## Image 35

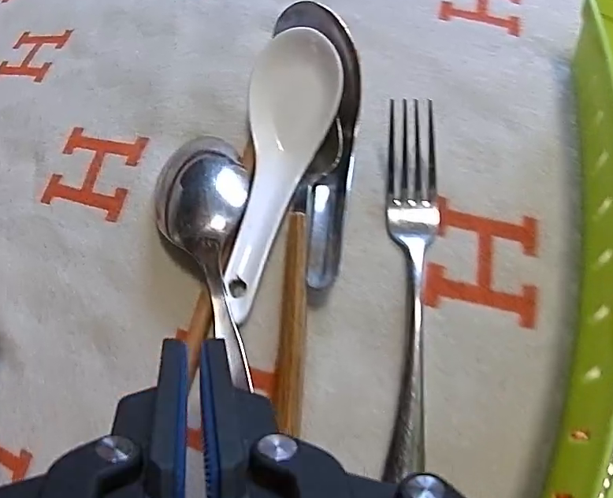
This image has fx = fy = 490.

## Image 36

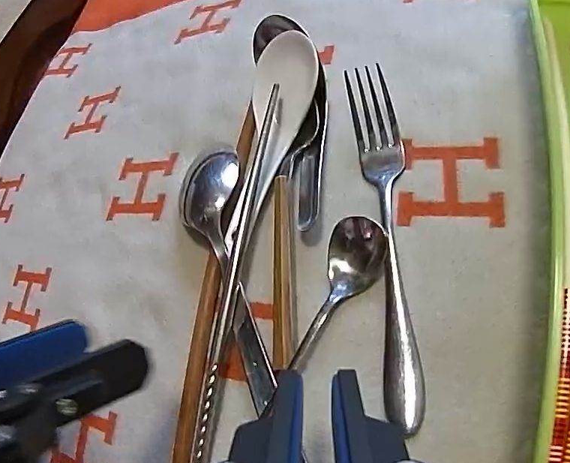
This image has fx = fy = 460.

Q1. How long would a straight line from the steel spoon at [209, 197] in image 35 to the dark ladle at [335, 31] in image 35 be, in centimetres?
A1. about 8.5 cm

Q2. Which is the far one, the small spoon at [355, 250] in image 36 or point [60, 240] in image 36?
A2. point [60, 240] in image 36

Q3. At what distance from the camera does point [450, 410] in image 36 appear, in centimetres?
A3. about 14.2 cm

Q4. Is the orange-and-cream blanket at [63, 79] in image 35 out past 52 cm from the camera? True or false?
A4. false

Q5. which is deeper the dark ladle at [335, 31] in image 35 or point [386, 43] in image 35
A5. point [386, 43] in image 35

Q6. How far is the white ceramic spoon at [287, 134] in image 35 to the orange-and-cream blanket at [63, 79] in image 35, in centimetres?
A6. about 13.7 cm

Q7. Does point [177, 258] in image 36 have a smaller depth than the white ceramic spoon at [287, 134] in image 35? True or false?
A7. false

